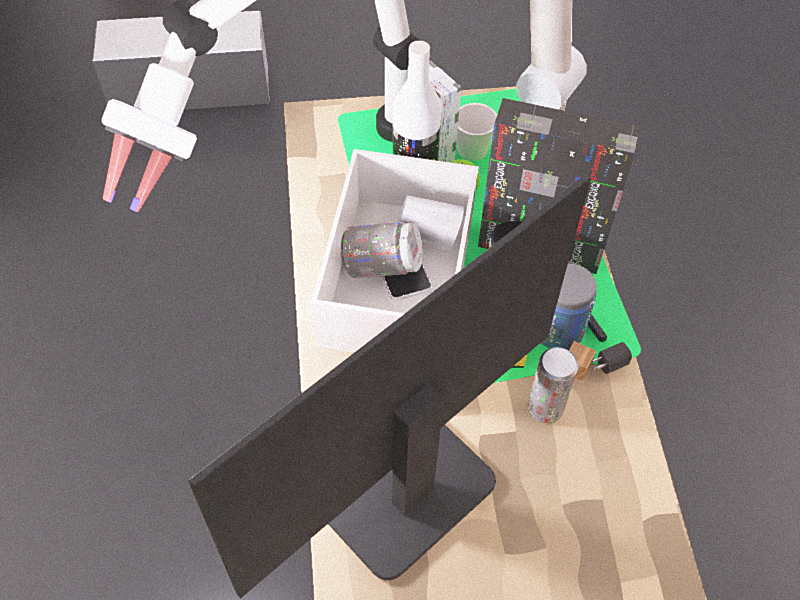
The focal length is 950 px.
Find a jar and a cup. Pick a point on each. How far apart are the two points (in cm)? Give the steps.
Jar: pixel (381, 249), depth ≈ 143.3 cm
Cup: pixel (433, 220), depth ≈ 148.2 cm
Offset in the image plane ≈ 9.4 cm
Depth offset = 148.2 − 143.3 = 4.9 cm
Straight-line distance = √(offset in the image plane² + depth offset²) = √(9.4² + 4.9²) = 10.6 cm
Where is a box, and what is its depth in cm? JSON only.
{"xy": [551, 164], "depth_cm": 135.1}
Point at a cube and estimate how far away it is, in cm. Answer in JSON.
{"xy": [583, 358], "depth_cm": 139.5}
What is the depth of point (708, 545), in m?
2.147
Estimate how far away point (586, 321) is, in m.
1.393
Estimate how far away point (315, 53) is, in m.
3.045
